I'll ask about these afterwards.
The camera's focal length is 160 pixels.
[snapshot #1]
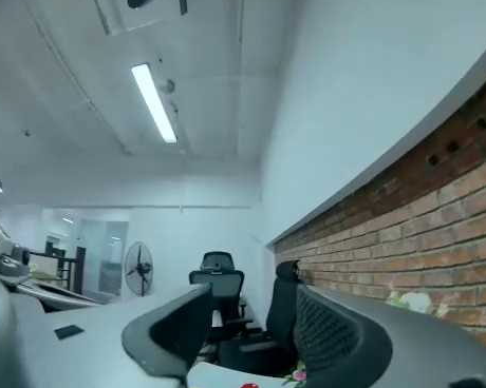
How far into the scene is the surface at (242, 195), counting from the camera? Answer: 9.6 feet
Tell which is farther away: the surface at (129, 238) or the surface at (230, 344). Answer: The surface at (129, 238)
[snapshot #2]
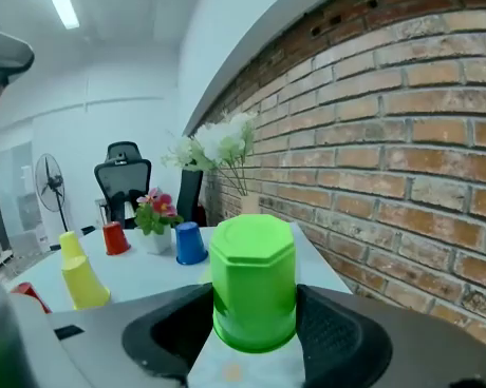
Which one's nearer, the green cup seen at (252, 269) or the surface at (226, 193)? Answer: The green cup seen at (252, 269)
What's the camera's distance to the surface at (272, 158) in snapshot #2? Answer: 2.1 feet
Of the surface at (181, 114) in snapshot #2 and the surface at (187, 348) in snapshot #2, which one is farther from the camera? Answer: The surface at (181, 114) in snapshot #2
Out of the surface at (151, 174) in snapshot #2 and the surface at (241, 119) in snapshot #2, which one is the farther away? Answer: The surface at (151, 174) in snapshot #2
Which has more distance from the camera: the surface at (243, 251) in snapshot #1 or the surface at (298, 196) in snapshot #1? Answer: The surface at (243, 251) in snapshot #1
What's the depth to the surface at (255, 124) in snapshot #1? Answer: 7.8 feet
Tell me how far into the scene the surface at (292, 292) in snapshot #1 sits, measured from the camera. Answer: 3.3 feet
